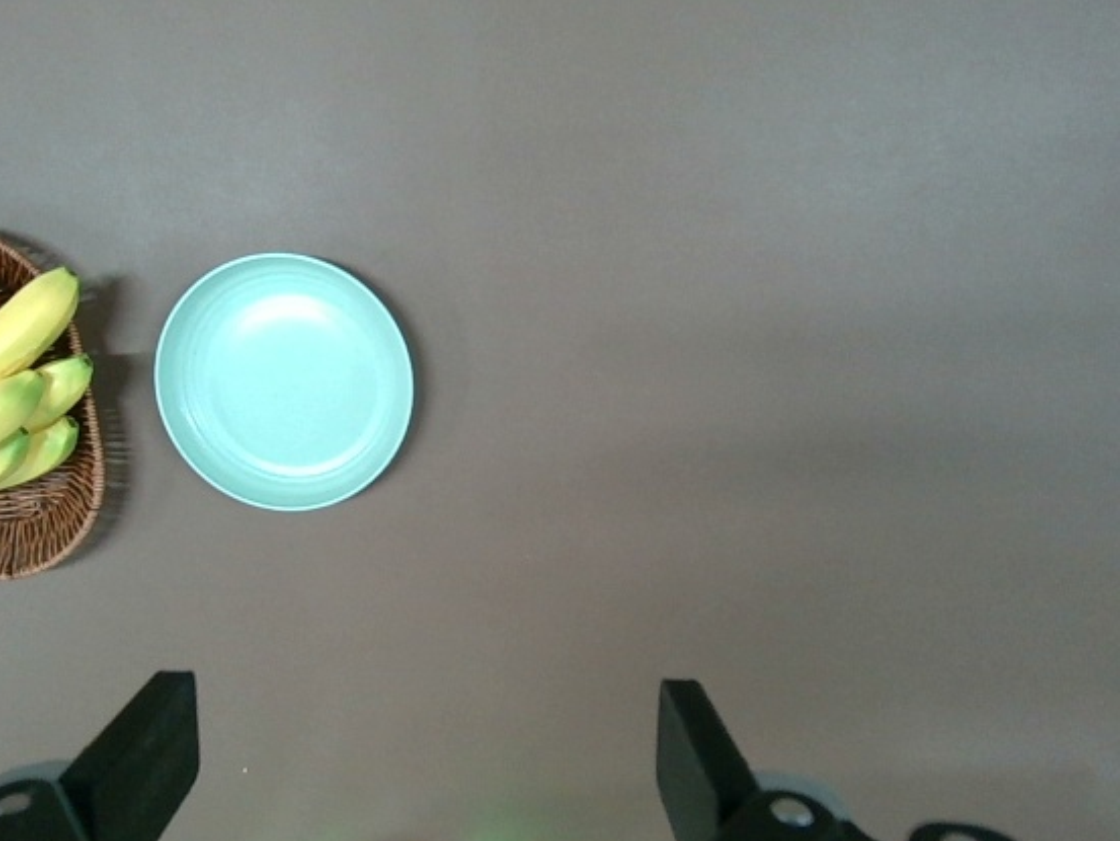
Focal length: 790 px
Taking the plate at [284, 367] as the starting point, is the brown wicker basket at [11, 533] up or down in the frame?
Answer: Down.
Does the plate at [284, 367] span more than 8 centimetres in width? Reply YES or NO.
Answer: YES.
For a robot that picked up the brown wicker basket at [11, 533], which way would it carry it to reach the plate at [284, 367], left or right in the frame?
Answer: Right.
